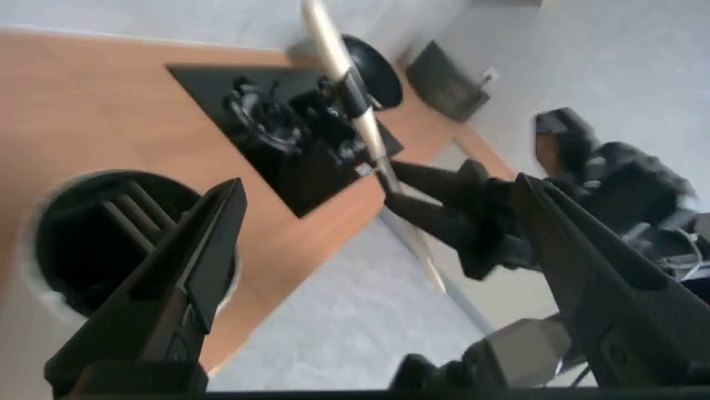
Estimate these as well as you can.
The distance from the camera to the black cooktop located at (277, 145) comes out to 77.9 centimetres.
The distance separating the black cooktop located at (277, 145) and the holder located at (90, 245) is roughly 55.9 centimetres.
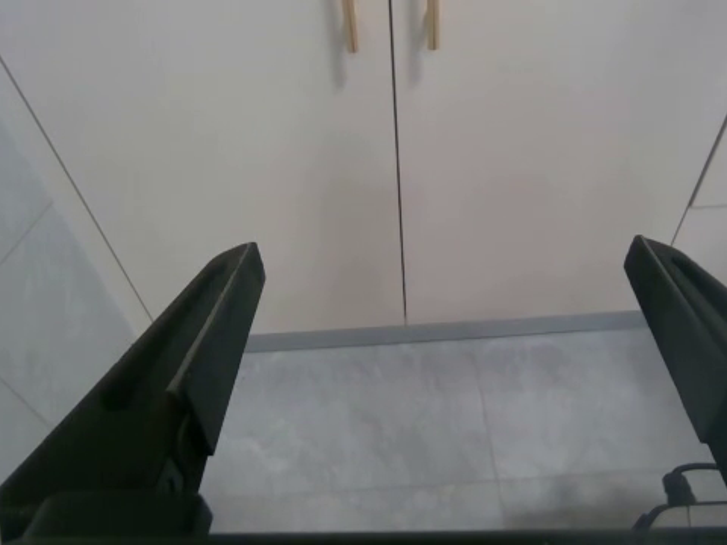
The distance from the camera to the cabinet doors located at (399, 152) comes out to 61.6 centimetres.
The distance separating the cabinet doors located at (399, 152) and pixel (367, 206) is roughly 9.3 centimetres.
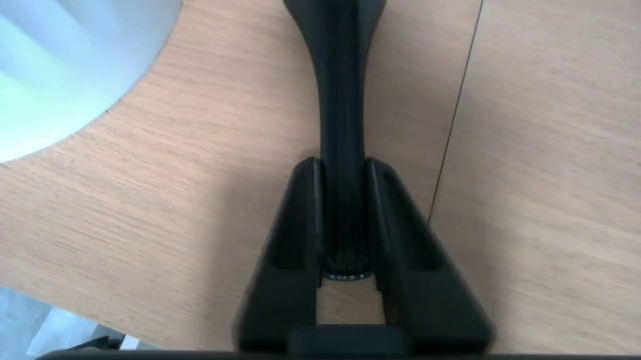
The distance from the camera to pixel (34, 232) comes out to 14.1 centimetres.
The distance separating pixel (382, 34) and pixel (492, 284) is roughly 13.2 centimetres.
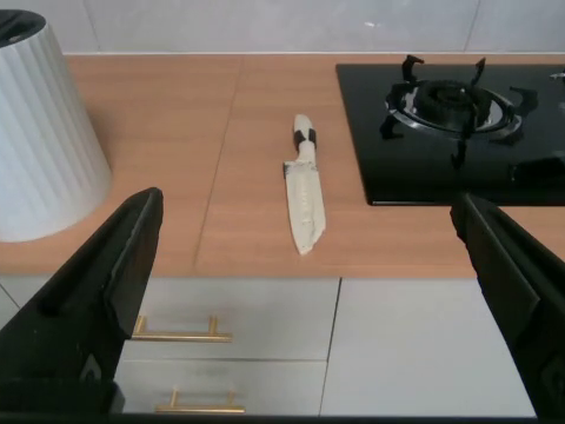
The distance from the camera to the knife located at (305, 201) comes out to 44.6 centimetres.
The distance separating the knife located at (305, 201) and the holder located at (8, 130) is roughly 30.0 centimetres.
